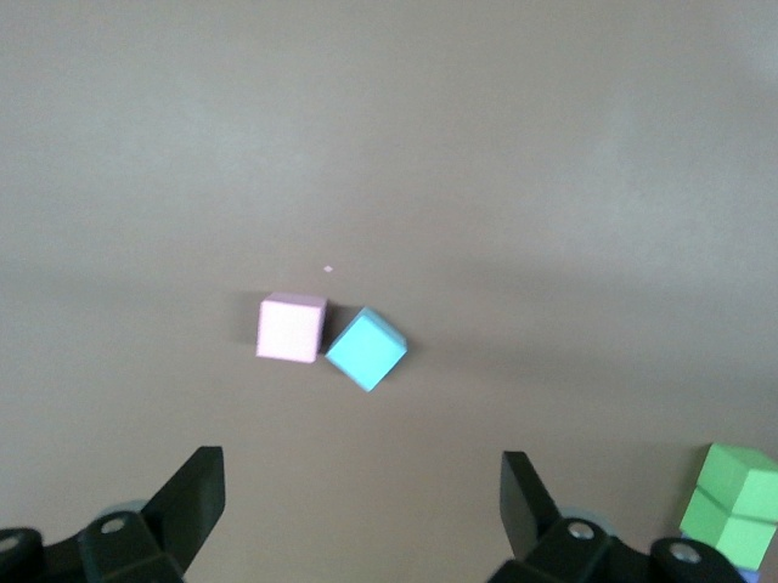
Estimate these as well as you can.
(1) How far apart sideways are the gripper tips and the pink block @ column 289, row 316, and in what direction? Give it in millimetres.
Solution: From here, 97 millimetres left.
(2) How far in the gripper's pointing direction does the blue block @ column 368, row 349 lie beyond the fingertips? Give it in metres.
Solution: Around 0.337 metres forward.
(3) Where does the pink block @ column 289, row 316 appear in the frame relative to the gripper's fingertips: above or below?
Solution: The pink block @ column 289, row 316 appears above the gripper's fingertips in the frame.
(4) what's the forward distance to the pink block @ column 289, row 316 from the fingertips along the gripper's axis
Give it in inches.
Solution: 12.9 inches or so.
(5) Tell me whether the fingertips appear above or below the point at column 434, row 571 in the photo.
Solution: In the photo, the fingertips are above the point at column 434, row 571.
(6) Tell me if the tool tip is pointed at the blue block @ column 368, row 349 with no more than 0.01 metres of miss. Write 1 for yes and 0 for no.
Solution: 0
